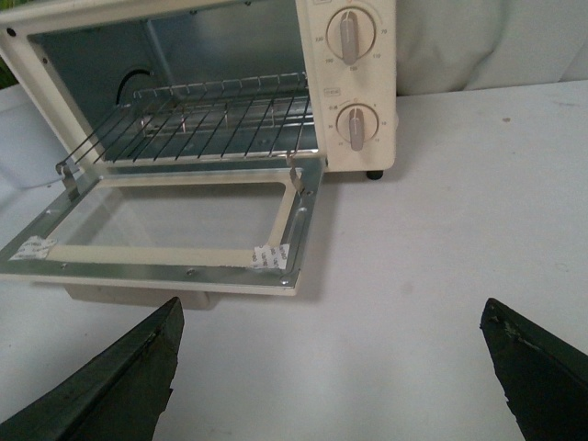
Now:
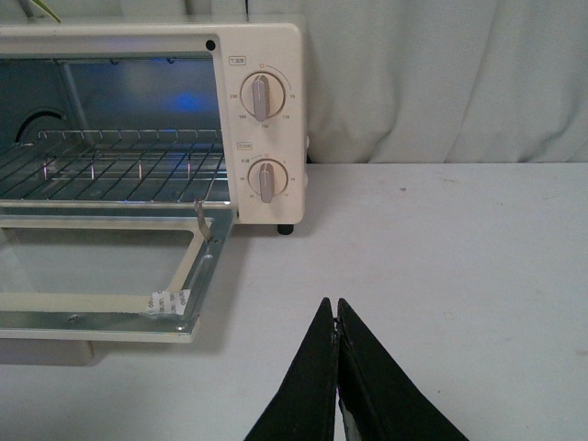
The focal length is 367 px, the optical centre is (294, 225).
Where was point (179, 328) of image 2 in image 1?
[283, 282]
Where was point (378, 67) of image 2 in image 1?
out of view
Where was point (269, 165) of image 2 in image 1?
[359, 111]
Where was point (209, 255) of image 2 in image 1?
[303, 208]
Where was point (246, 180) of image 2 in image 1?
[335, 128]
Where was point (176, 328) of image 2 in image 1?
[281, 282]
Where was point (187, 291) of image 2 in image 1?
[287, 246]
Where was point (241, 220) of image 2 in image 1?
[330, 167]
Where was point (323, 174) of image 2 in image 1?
[412, 108]
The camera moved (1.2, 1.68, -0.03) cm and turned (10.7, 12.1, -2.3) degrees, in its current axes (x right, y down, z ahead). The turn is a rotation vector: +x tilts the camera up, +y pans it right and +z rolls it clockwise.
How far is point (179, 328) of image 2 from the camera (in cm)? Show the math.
In image 1: (283, 282)
Lens distortion: small
Without the rotation = (283, 282) rotated by (-10.7, -12.1, 2.3) degrees = (197, 356)
Disparity in y = 356 - 328 = 28 px
Pixels from centre = 356 - 225 = 131 px
Depth = (focal length * move down - pixels from centre * move ahead) / disparity = (367 * 1.68 - 131 * (-0.03)) / 28 = (616.56 - (-3.93)) / 28 = 620.49 / 28 = 22.2 cm
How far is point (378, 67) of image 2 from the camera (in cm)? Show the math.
In image 1: out of view, so can't triangulate
Depth by eye ≈ 46.9 cm
